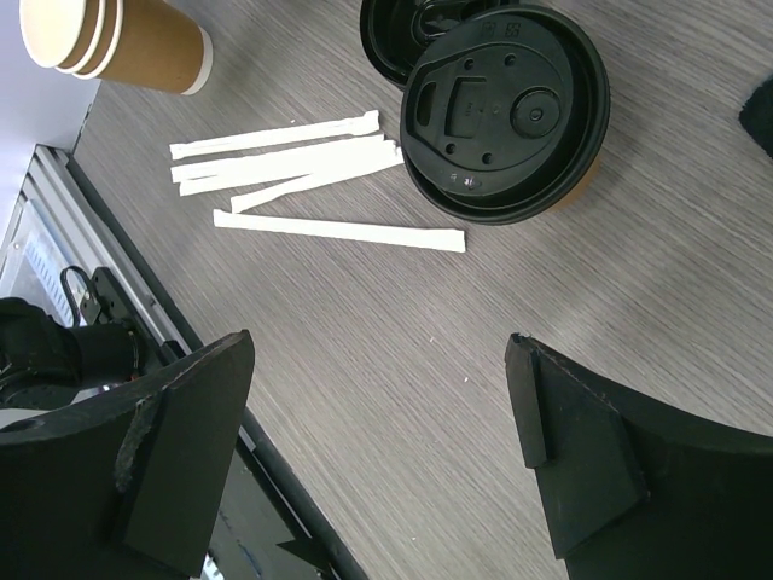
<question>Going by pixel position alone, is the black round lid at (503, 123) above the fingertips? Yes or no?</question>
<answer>yes</answer>
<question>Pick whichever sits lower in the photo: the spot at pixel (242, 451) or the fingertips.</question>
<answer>the spot at pixel (242, 451)</answer>
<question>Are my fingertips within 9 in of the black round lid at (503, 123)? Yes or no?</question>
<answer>yes</answer>
